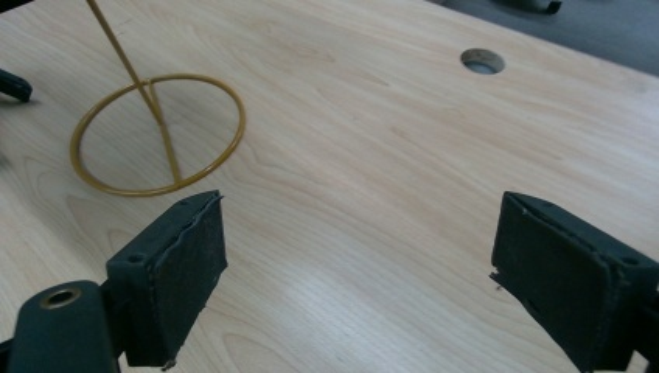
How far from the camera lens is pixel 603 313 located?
0.063 metres

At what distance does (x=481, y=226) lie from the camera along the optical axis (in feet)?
0.852

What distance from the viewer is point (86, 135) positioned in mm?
317

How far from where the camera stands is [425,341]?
0.695ft

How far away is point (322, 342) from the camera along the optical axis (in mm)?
212

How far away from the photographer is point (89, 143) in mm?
312

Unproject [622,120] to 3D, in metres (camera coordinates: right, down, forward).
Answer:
(0.286, -0.064, 0.327)

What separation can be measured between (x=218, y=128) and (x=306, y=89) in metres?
0.100

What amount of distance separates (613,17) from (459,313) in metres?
2.012

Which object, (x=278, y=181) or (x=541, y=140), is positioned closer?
(x=278, y=181)

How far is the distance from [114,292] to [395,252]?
8.12 inches

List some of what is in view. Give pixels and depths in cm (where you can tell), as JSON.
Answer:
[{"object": "ring", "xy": [156, 132]}, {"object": "thin wire stem", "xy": [125, 59]}, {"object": "tabletop", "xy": [482, 61], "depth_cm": 38.3}]

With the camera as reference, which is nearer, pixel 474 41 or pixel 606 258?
pixel 606 258

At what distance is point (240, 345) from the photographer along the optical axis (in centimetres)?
21.1

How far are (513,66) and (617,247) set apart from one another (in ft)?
1.234

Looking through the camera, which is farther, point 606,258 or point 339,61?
point 339,61

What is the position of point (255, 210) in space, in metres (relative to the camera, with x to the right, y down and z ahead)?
(-0.058, 0.019, 0.268)

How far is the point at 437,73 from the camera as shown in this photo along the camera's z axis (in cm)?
36.9
